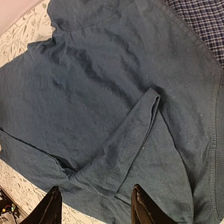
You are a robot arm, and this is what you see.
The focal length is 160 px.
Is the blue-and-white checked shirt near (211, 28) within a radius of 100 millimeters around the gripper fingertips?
no
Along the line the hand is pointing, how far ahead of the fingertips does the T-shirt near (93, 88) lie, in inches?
Around 6.9 inches forward.
